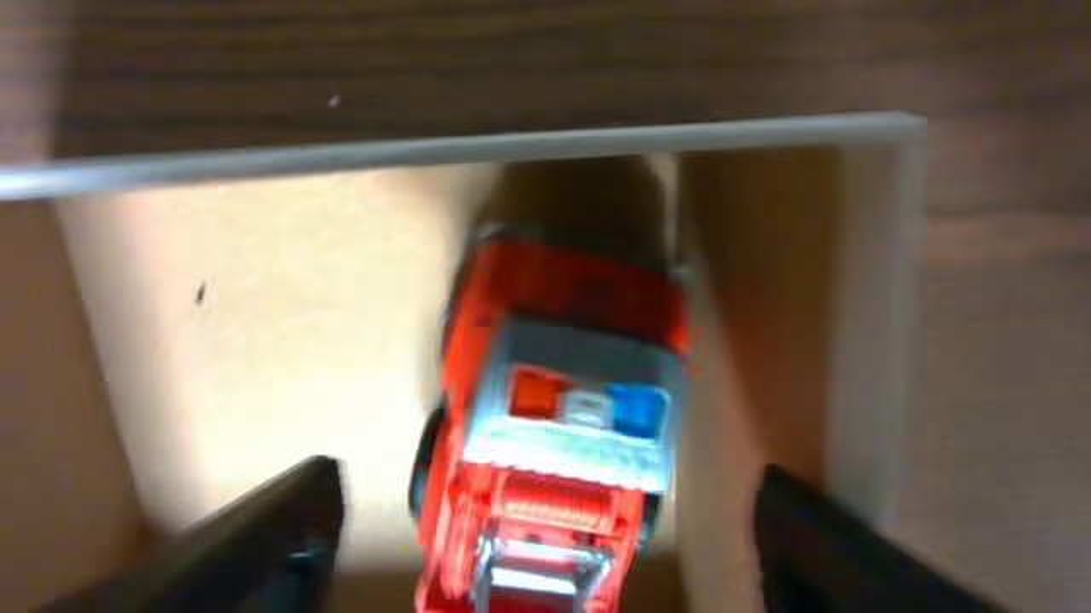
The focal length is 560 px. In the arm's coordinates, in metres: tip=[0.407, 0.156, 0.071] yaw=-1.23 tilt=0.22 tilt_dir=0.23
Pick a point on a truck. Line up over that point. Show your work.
Truck: at (571, 401)
Where the gripper would land: (538, 479)
Gap right in the picture ≈ 0.006 m
Gap up in the picture ≈ 0.015 m
Picture right, in the arm's axes = (cos(yaw), sin(yaw)) = (cos(-1.23), sin(-1.23)) = (0.334, -0.942)
Picture up, in the arm's axes = (-sin(yaw), cos(yaw)) = (0.942, 0.334)
Move = gap right × picture right + gap up × picture up = 0.006 × (0.334, -0.942) + 0.015 × (0.942, 0.334) = (0.016, -0.001) m
New position = tip + move = (0.407, 0.156) + (0.016, -0.001) = (0.423, 0.155) m
Distance to move = √(0.016² + (-0.001)²) = 0.016 m
Lined up before moving (within 0.02 m)? 0.016 < 0.02, so yes
